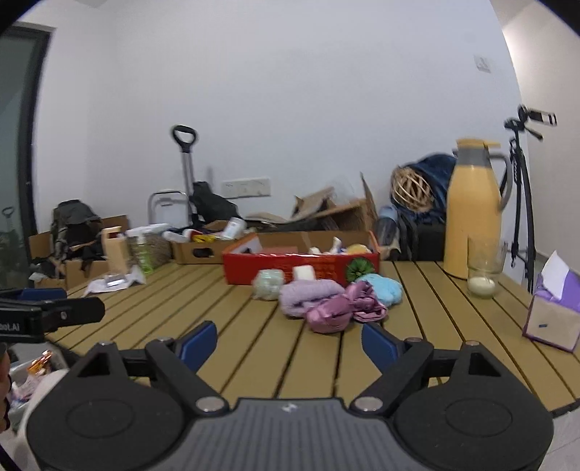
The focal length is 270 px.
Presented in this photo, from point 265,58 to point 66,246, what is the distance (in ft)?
4.941

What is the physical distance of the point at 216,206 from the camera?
1.130m

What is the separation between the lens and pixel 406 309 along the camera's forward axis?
421 millimetres

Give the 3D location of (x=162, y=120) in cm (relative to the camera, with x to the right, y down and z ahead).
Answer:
(-74.8, -82.0, 128.8)

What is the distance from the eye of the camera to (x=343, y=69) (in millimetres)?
1037

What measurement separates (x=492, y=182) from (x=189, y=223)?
1395 mm

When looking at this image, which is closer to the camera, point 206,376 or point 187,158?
point 206,376

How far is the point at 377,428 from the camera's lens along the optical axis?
45 mm

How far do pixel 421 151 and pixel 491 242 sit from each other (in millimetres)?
864

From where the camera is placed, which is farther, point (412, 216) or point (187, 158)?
point (187, 158)

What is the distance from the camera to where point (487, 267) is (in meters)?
0.401

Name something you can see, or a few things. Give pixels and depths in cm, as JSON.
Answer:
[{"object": "red cardboard box", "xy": [266, 262], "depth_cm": 55.0}, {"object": "slatted wooden counter", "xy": [253, 326], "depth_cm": 40.9}, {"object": "lilac fluffy towel", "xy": [307, 295], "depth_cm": 42.8}, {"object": "pale blue plush", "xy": [384, 288], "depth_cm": 43.5}, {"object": "crumpled pink satin cloth", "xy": [337, 307], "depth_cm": 36.4}, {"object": "yellow thermos jug", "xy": [471, 214], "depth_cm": 46.8}]

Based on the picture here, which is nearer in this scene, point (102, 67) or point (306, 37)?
point (306, 37)

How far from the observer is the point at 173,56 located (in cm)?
115.0

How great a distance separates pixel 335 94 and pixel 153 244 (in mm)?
1026

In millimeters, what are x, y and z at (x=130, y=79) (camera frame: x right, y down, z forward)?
(-1055, -1198, 1233)

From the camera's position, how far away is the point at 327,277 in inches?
21.02

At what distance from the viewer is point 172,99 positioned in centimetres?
124.0
